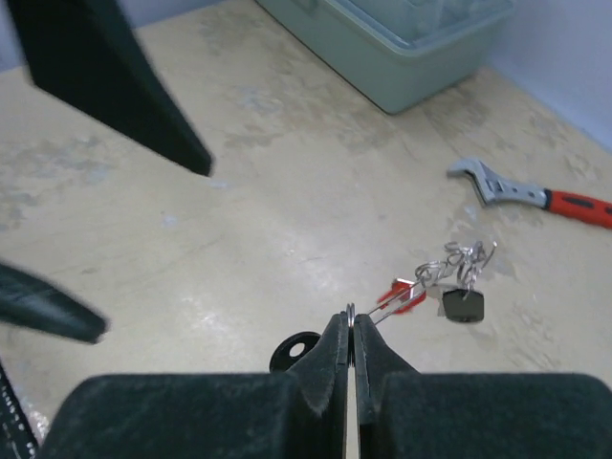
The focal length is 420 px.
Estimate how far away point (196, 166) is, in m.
0.165
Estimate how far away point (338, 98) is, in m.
0.574
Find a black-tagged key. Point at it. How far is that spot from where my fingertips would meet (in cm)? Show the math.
Where the fingertips would meet: pixel (352, 309), depth ≈ 14.8 cm
Black-tagged key: pixel (464, 301), depth ≈ 43.0 cm
Forward = object depth - fingertip depth = 43.0 - 14.8 = 28.2 cm
Right of the fingertips ≈ 11.2 cm
Down from the fingertips ≈ 4.3 cm
Straight-line distance = √(forward² + right² + down²) = √(28.2² + 11.2² + 4.3²) = 30.6 cm
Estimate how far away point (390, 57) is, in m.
0.480
